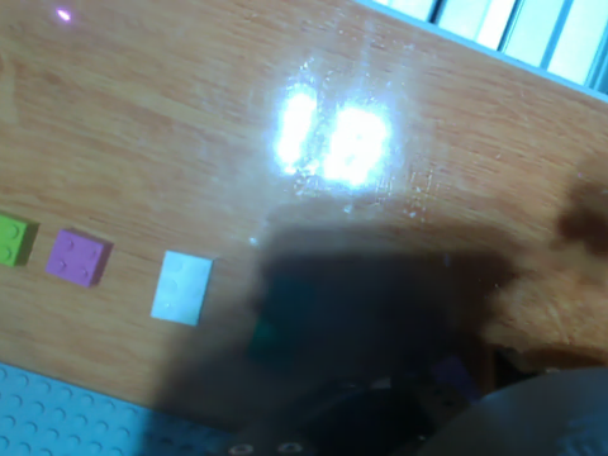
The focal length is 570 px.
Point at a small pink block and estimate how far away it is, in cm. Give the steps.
Location: (77, 261)
Edges: (70, 281), (87, 234)
Size in pixels = sqrt((87 - 70)^2 + (281 - 234)^2) = 50 px
Real size: about 1.7 cm
Depth = focal length * real size / size in pixels = 570 * 1.7 / 50 = 19.4 cm
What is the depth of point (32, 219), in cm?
20.7
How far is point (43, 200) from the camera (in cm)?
20.7
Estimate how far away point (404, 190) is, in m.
0.215
